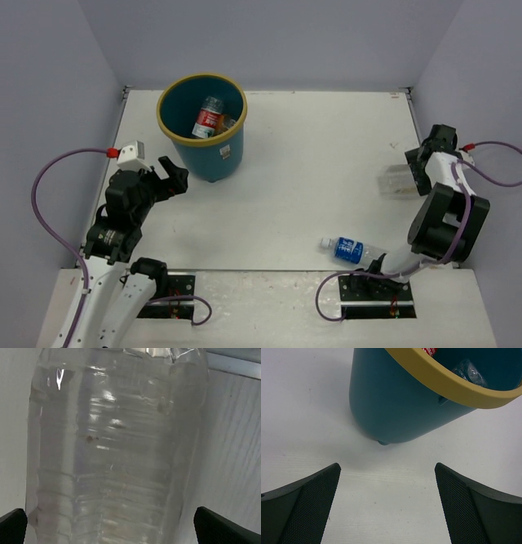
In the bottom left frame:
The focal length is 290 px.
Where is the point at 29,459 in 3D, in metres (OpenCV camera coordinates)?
(-0.080, 0.010, 0.221)

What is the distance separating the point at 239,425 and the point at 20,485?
17.2 centimetres

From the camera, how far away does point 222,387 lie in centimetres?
18.9

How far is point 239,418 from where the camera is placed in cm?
19.1

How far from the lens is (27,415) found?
21.5 cm

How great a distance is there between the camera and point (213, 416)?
0.636ft

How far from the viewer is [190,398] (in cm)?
18.9

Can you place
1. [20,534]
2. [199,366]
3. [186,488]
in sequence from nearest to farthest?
[20,534] < [199,366] < [186,488]

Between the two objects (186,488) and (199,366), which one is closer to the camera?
(199,366)

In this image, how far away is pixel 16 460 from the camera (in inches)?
8.85

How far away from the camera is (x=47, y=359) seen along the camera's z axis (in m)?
0.194

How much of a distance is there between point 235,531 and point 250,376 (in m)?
0.116

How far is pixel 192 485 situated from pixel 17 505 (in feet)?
0.478

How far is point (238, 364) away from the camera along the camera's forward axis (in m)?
0.187

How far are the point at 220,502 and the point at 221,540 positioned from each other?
9.7 centimetres

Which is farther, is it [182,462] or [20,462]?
[20,462]

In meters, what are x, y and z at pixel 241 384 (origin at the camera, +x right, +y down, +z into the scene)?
(0.069, -0.038, 0.188)

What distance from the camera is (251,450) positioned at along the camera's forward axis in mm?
194

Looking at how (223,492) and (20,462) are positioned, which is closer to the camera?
(223,492)

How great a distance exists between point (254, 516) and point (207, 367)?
108mm

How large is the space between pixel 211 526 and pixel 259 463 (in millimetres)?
91

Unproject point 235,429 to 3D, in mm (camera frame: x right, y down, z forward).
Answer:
(69, -10, 193)

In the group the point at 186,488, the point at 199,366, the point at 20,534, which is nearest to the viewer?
the point at 20,534
